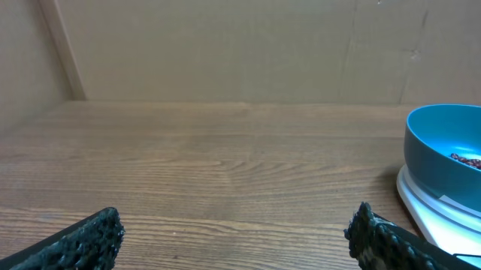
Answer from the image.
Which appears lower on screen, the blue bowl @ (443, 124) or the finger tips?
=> the finger tips
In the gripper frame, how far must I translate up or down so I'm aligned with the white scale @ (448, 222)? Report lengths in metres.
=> down: 0.126 metres
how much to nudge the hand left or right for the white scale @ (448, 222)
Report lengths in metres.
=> right: 0.223 metres
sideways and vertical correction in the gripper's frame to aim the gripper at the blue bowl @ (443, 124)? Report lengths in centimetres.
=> right: 27.9 centimetres; down: 6.0 centimetres
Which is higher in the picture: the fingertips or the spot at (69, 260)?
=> the fingertips
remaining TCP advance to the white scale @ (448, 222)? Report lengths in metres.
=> 0.122 metres
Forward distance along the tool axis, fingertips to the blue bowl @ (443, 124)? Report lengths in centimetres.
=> 23.5 centimetres
